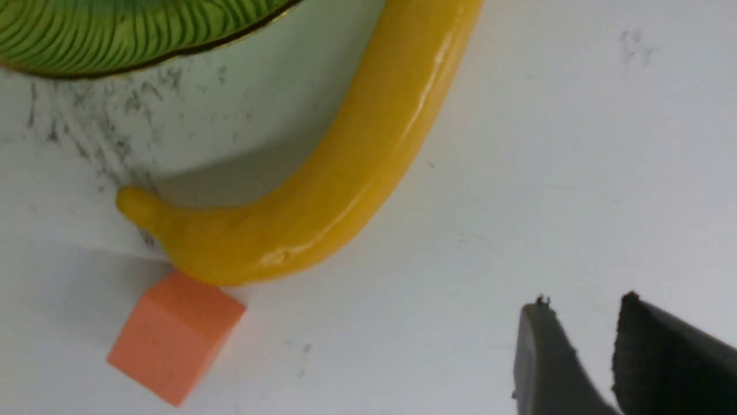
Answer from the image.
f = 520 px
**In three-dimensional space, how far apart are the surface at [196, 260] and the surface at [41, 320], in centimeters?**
11 centimeters

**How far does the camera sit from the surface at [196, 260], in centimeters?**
21 centimeters

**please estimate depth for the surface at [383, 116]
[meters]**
0.19 meters

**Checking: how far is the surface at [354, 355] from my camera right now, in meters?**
0.24 meters

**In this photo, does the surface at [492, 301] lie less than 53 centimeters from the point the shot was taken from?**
yes

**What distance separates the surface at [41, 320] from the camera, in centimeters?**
26 centimeters

